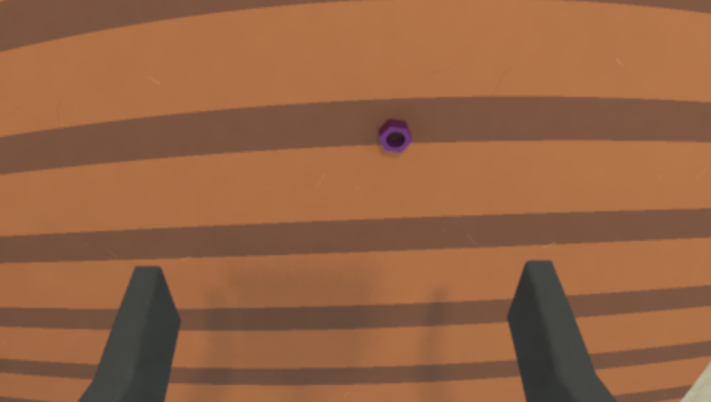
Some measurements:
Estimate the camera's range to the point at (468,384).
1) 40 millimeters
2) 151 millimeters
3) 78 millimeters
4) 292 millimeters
4) 292 millimeters
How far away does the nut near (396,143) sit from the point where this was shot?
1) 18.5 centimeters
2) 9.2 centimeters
1) 18.5 centimeters
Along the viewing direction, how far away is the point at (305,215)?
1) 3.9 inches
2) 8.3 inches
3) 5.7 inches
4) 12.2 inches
2) 8.3 inches
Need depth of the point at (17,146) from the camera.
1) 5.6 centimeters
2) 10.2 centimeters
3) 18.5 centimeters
3) 18.5 centimeters
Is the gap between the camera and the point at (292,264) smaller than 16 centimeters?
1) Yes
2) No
2) No
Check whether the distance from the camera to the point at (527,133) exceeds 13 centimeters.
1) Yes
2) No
1) Yes
